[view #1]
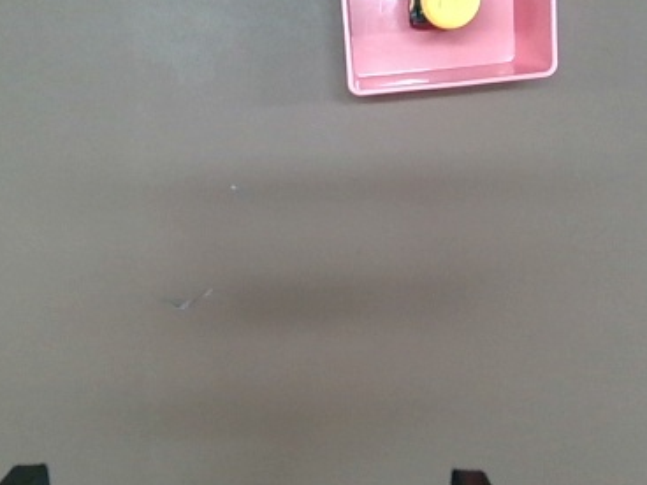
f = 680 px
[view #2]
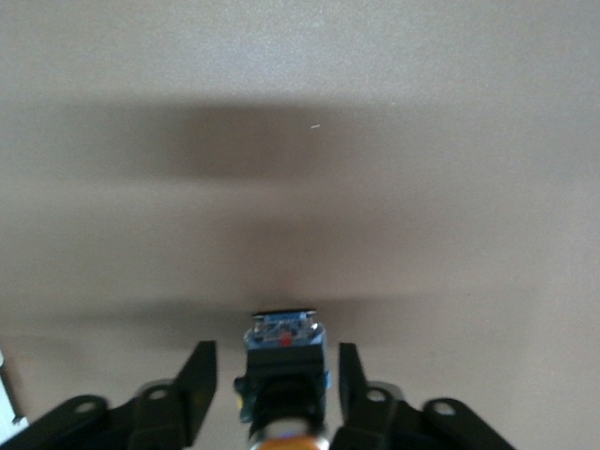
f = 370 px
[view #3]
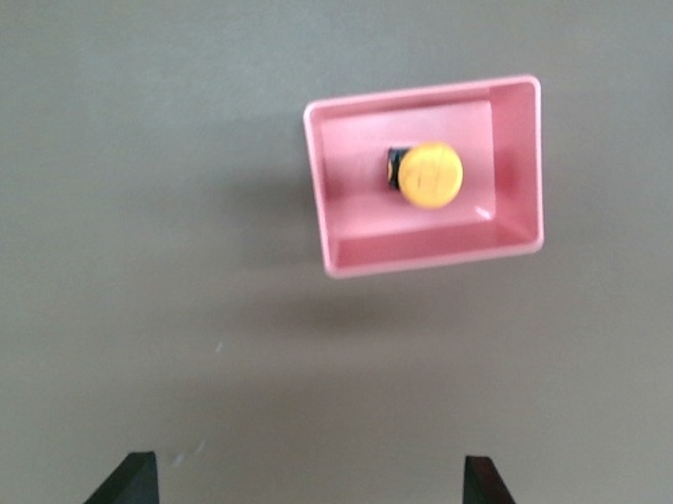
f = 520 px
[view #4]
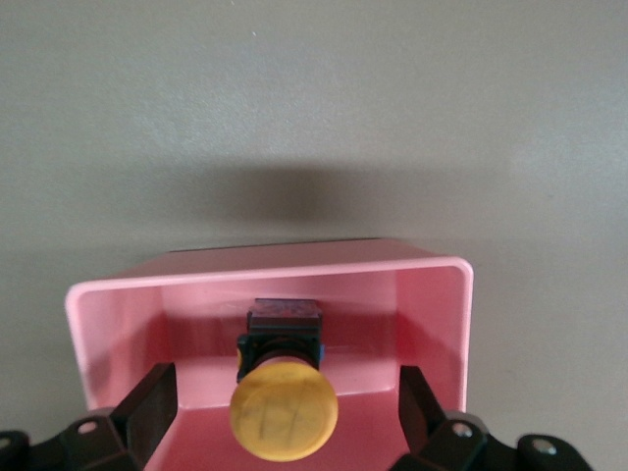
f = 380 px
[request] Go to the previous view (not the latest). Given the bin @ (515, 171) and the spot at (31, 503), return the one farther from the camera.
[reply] Probably the spot at (31, 503).
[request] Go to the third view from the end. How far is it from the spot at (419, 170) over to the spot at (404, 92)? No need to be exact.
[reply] Looks like 3 cm.
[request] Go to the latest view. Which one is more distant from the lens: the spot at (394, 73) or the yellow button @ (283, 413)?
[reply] Farther: the spot at (394, 73)
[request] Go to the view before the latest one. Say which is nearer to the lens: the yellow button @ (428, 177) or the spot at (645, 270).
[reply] The yellow button @ (428, 177) is in front.
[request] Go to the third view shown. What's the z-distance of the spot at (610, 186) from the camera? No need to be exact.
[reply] It's about 40 cm away.
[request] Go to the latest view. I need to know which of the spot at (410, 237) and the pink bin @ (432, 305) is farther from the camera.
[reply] That would be the spot at (410, 237).
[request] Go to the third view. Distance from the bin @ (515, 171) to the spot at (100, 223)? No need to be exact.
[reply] The distance is about 31 cm.
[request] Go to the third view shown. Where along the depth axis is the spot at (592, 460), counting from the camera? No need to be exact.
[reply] 46 cm, roughly.
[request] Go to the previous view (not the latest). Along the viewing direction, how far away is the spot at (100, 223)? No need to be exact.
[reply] The spot at (100, 223) sits about 40 cm away.
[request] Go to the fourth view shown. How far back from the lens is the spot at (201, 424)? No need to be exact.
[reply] Somewhere near 21 cm.
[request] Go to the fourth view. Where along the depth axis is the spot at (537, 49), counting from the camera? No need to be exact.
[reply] Close to 20 cm.
